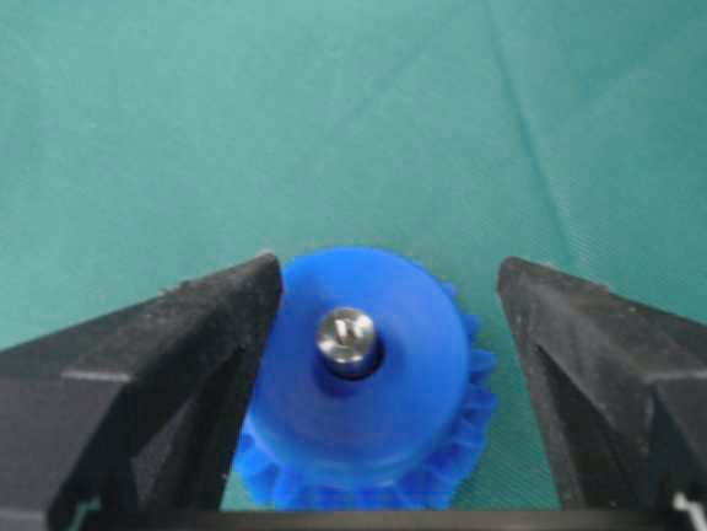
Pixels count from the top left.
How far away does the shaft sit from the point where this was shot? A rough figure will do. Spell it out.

sixteen centimetres

